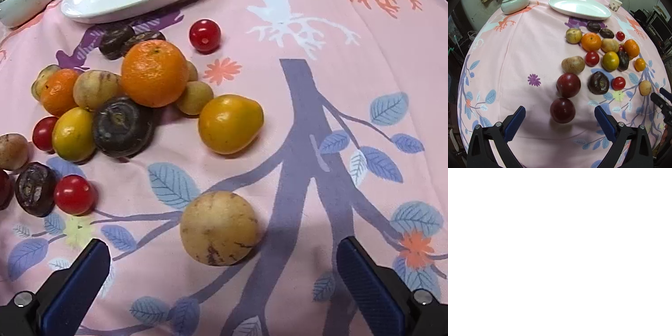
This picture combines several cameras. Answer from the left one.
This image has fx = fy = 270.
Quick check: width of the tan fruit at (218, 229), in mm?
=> 43
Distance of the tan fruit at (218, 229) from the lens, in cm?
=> 13.2
